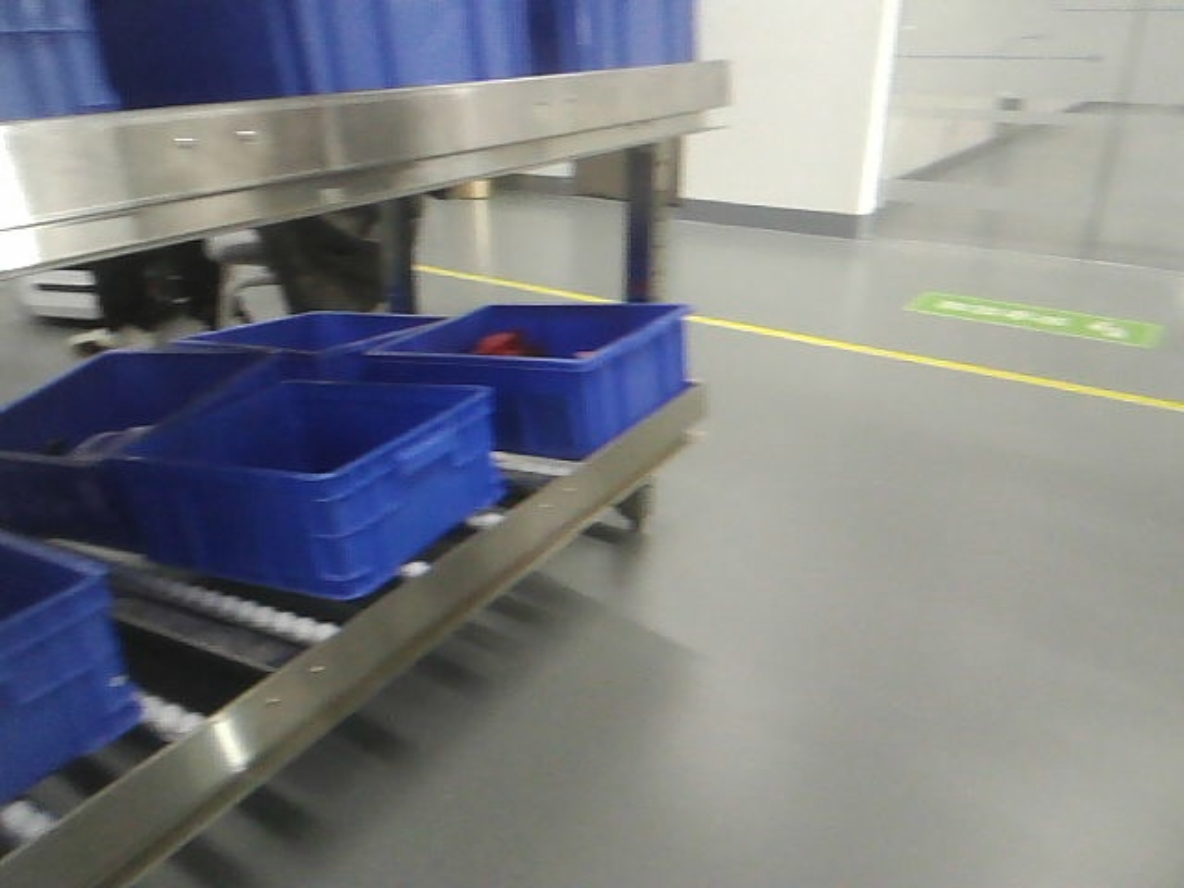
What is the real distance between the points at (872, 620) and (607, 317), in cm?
71.7
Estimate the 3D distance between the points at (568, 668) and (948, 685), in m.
0.60
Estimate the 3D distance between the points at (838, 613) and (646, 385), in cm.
53.8
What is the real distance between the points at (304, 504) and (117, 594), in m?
0.25
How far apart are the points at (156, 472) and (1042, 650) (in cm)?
139.0
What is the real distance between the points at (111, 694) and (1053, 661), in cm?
135.2
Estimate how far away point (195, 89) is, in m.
0.92
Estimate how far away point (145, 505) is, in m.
1.28
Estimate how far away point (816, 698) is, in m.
1.41
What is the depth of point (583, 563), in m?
1.77
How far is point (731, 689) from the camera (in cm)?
145.0
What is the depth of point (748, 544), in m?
1.81
